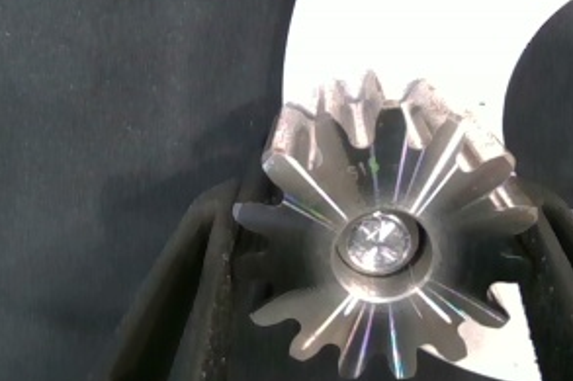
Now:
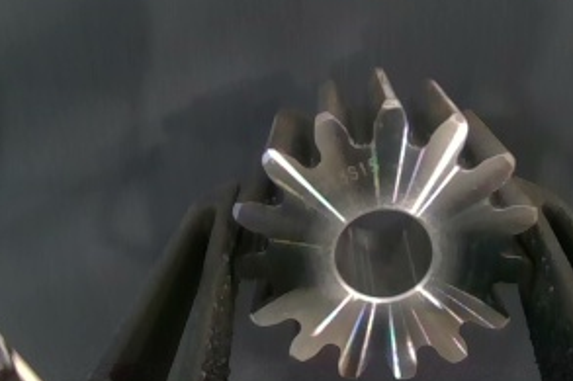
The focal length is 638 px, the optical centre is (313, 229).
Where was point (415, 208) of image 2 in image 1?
moved
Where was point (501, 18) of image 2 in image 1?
out of view
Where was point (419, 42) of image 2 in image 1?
out of view
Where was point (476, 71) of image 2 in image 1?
out of view
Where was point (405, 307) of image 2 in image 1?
moved
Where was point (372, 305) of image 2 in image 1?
moved
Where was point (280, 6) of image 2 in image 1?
out of view
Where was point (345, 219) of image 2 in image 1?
moved
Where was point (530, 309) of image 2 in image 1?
on the gripper
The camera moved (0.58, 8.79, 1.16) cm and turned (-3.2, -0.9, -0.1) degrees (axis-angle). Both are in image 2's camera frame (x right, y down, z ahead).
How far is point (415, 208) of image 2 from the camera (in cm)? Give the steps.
Same point in image 1: it moved, so can't triangulate
Estimated depth ≈ 10.3 cm
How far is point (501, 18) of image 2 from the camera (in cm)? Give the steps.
Same point in image 1: out of view, so can't triangulate
Estimated depth ≈ 15.2 cm
